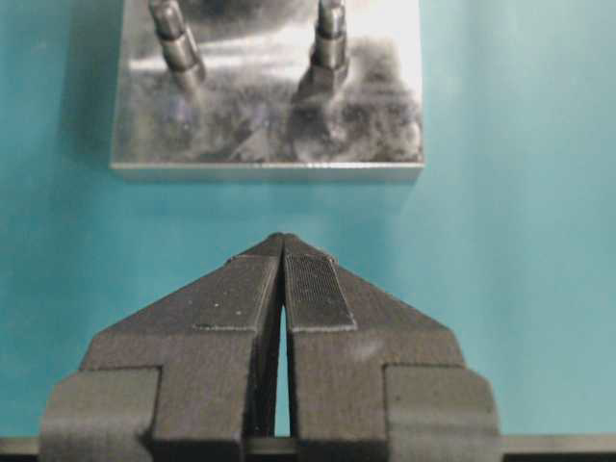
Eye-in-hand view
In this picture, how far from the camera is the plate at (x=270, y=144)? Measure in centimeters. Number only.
29.6

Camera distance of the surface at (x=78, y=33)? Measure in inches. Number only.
13.4

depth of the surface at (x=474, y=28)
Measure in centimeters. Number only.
33.3

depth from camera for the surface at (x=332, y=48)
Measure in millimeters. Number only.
272

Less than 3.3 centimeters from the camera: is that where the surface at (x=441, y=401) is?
No.

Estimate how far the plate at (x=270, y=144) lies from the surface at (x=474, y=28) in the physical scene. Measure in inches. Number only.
5.3

